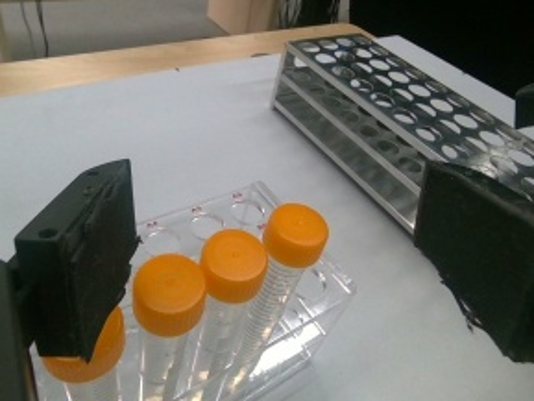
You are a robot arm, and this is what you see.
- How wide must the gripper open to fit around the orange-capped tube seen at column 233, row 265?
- About 0.8 inches.
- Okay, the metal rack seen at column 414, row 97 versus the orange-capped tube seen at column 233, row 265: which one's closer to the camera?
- The orange-capped tube.
